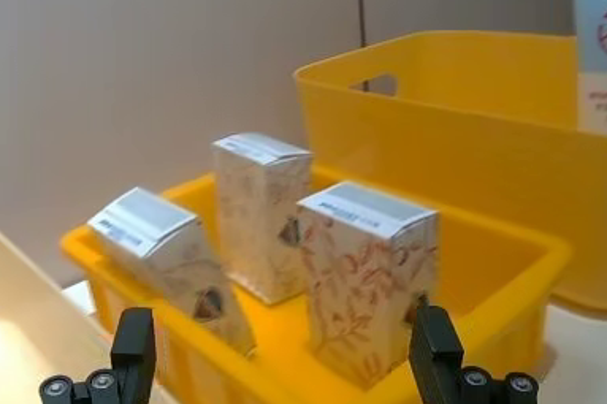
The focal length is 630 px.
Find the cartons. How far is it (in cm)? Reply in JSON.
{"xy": [363, 273], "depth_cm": 29.6}
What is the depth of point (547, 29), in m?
0.796
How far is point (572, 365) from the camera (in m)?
0.336
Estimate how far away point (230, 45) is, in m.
0.512
